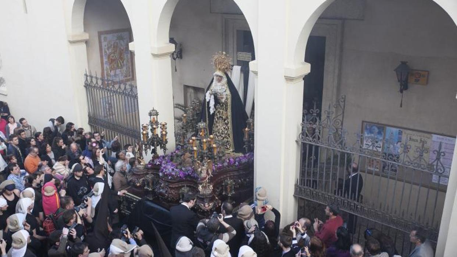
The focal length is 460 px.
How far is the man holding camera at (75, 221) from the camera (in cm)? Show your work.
Edges: (66, 210), (81, 239)
Physical size ≈ 40.9 cm
Size in the image = sqrt((81 - 66)^2 + (239 - 210)^2) = 33 px
Depth = focal length * physical size / size in the image = 460 * 40.9 / 33 = 570.1 cm
